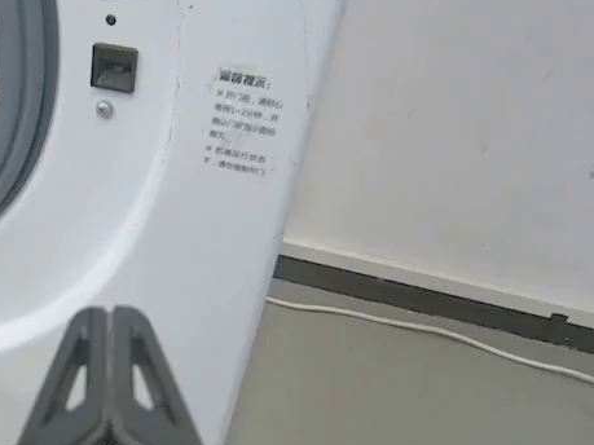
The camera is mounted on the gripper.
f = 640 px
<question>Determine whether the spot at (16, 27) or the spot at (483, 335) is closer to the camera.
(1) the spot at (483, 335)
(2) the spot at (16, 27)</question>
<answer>2</answer>
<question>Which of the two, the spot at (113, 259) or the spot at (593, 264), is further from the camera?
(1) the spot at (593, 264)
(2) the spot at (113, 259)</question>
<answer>1</answer>
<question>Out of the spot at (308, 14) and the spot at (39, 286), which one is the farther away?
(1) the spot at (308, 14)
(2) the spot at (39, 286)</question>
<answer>2</answer>
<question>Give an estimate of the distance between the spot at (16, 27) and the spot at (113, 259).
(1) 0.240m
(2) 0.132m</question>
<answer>2</answer>
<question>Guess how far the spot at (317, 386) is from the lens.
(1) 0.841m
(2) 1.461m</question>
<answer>1</answer>
